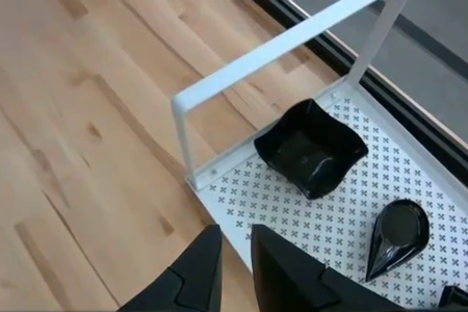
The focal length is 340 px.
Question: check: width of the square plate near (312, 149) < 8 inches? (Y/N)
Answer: Y

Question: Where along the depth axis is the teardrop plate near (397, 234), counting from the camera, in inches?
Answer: roughly 12.8 inches

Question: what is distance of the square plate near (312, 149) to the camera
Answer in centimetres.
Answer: roughly 37.2 centimetres

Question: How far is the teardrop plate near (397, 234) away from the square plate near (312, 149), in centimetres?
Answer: roughly 12.1 centimetres

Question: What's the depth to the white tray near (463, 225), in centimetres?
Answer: roughly 34.2 centimetres

